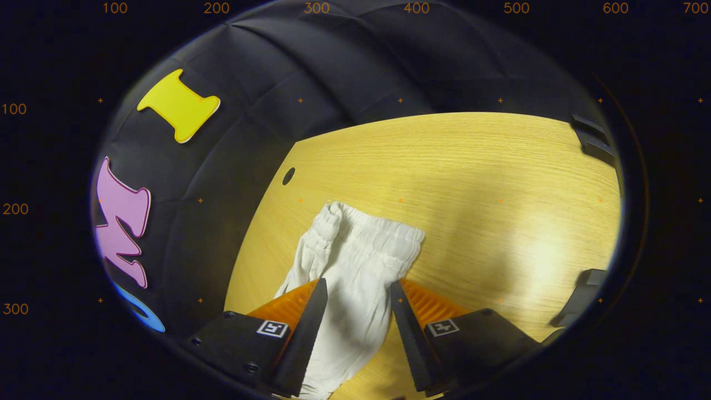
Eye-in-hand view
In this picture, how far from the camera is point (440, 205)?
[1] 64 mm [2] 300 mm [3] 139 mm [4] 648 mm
[3] 139 mm
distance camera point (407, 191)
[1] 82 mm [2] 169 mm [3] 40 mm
[2] 169 mm
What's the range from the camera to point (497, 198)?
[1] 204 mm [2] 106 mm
[2] 106 mm
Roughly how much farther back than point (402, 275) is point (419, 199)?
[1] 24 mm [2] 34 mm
[1] 24 mm
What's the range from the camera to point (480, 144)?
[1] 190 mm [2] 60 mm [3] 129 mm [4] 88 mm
[3] 129 mm
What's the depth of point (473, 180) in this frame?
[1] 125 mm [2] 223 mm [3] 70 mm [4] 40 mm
[1] 125 mm
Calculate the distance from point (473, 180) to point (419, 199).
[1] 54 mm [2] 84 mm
[1] 54 mm
